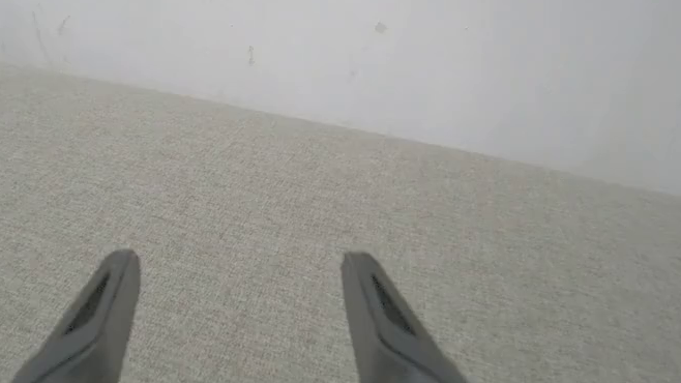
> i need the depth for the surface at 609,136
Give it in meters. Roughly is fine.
Roughly 0.52 m from the viewpoint.
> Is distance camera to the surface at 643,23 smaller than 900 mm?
yes
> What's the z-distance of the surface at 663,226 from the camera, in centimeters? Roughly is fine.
About 33 cm.
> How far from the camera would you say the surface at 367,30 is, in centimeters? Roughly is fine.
Looks like 51 cm.
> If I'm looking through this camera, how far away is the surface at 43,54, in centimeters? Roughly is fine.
About 58 cm from the camera.
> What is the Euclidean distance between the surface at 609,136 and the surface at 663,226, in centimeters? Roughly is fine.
Roughly 22 cm in a straight line.
